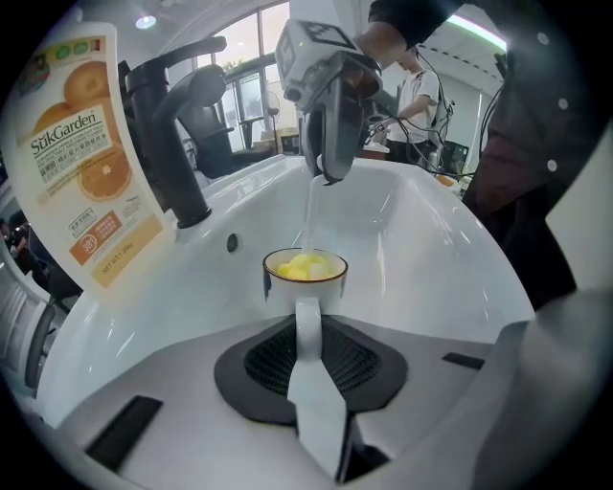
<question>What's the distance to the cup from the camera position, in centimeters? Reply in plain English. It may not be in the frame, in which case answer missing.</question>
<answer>Maybe 12.0 centimetres.</answer>
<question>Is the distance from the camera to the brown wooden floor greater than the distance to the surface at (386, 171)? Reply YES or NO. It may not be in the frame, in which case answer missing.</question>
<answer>missing</answer>
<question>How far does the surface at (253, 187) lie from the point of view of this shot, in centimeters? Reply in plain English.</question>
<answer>Maybe 21.9 centimetres.</answer>
